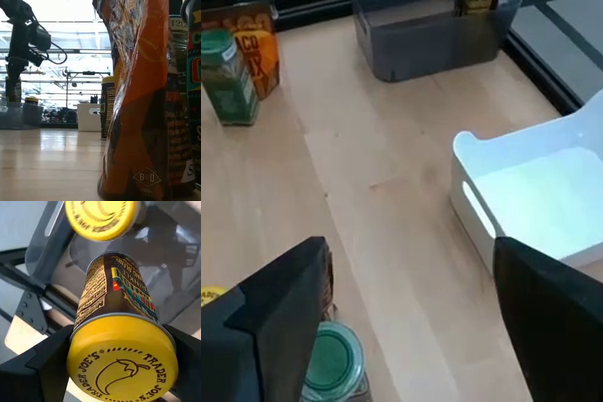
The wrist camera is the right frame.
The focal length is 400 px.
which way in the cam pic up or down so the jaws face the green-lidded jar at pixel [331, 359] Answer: down
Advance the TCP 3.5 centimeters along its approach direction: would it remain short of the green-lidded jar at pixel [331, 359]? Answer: yes
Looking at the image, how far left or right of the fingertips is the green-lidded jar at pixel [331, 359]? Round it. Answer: 3 centimeters left
